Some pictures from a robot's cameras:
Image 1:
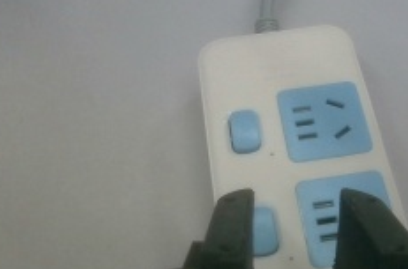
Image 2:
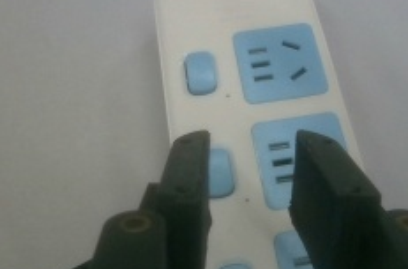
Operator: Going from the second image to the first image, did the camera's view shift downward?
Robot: no
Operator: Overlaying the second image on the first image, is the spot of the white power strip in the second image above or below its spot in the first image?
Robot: above
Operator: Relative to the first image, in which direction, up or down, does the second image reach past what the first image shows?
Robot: down
